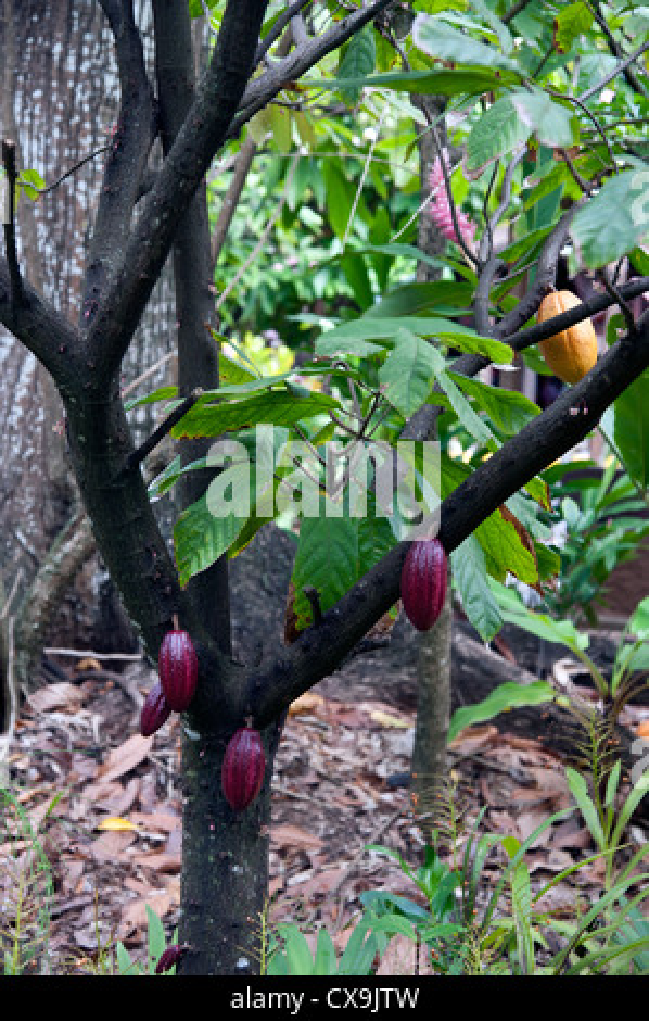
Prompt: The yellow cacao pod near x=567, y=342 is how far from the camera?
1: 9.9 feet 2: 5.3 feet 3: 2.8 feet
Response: 1: 9.9 feet

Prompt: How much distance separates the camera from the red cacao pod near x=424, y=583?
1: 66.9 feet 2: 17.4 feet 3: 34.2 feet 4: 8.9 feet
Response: 4: 8.9 feet

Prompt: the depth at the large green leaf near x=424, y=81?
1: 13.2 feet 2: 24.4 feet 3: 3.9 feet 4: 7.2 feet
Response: 4: 7.2 feet

